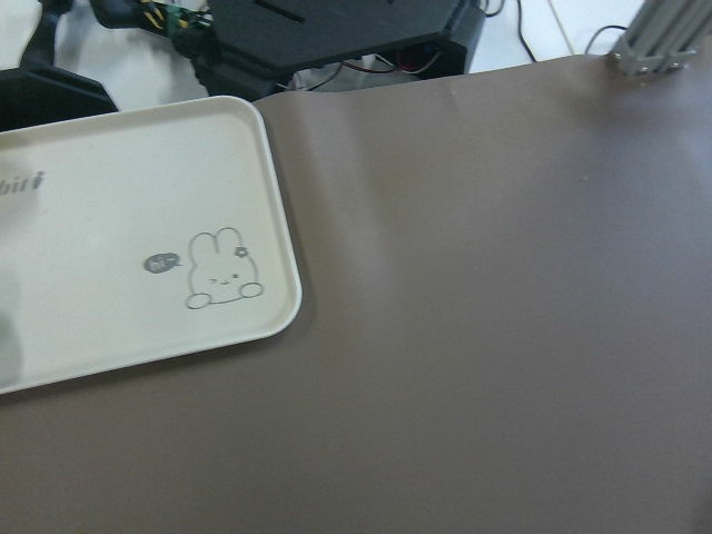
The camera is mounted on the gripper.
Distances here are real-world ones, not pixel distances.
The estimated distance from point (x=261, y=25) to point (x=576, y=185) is 32.0 centimetres.
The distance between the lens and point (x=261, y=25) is 47.8 centimetres.
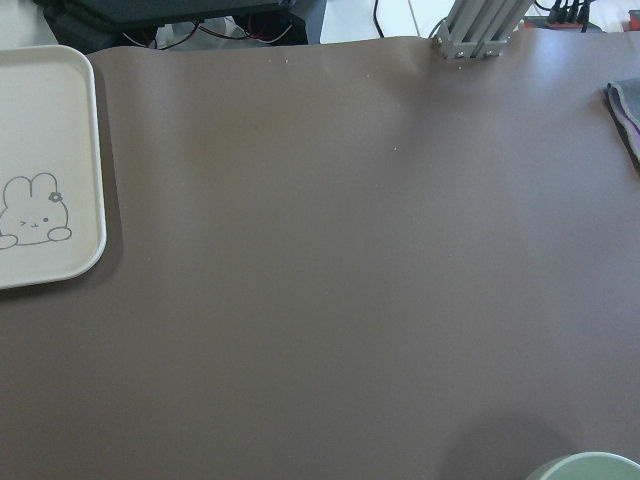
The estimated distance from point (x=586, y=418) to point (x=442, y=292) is 15.9 centimetres.
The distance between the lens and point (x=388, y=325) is 39.4 centimetres.
